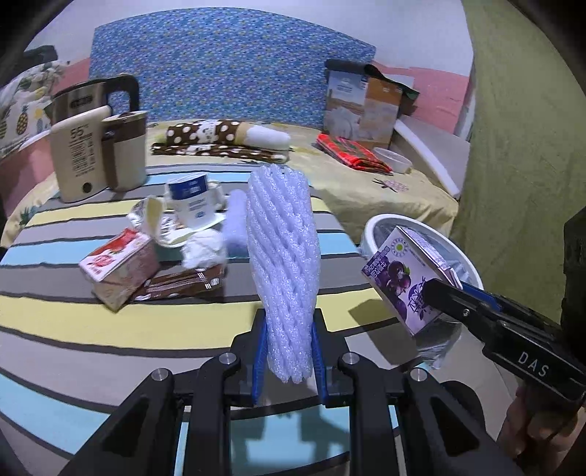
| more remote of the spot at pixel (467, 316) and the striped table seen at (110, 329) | the striped table seen at (110, 329) |
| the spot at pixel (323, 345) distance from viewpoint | 9 cm |
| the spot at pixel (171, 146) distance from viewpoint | 65 cm |
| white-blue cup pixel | (192, 201) |
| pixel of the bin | (388, 221) |
